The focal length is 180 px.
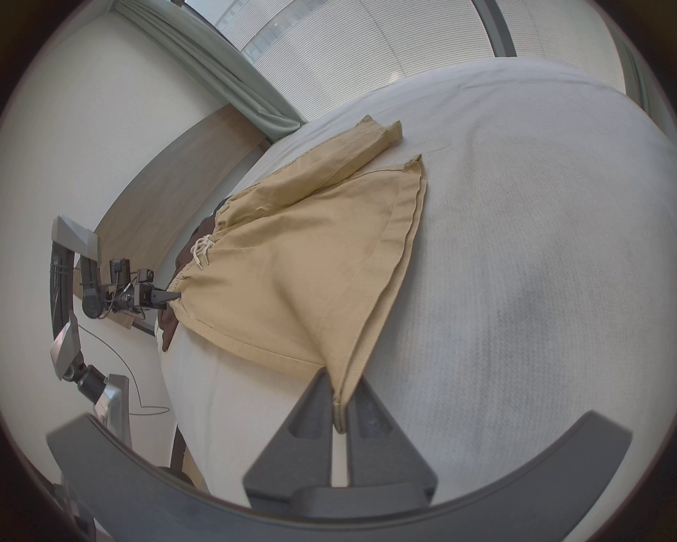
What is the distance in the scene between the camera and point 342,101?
90.5cm

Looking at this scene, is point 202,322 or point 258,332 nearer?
point 258,332

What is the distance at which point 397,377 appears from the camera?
0.09m

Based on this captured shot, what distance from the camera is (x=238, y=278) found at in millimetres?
221

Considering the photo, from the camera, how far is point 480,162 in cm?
12.9

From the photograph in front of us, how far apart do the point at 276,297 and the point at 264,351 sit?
1.97 inches

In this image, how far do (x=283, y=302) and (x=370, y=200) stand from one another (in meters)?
0.13

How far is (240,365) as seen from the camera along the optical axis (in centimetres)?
16.9

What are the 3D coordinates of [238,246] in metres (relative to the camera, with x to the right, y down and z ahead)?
(-0.157, -0.039, 0.272)

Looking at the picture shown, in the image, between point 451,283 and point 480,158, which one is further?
point 480,158

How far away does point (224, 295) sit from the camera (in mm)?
212

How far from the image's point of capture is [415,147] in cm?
19.3

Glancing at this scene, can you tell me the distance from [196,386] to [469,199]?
0.39 metres

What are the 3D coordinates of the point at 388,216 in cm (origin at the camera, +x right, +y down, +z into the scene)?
(4.3, -4.6, 14.5)

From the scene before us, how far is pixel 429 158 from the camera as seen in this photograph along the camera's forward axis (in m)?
0.17

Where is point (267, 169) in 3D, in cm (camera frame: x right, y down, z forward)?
(-26.7, -39.0, 62.3)

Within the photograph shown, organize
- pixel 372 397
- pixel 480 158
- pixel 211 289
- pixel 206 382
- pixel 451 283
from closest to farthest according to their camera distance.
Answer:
pixel 372 397
pixel 451 283
pixel 480 158
pixel 206 382
pixel 211 289

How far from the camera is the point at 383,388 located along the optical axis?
9.3 centimetres

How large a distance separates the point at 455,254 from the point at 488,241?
0.081 feet

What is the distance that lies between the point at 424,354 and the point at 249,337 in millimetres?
146

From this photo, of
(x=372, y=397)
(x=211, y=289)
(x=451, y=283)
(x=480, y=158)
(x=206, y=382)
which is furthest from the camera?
(x=211, y=289)

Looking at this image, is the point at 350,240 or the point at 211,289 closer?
the point at 350,240

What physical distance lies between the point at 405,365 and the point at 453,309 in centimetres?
4.3
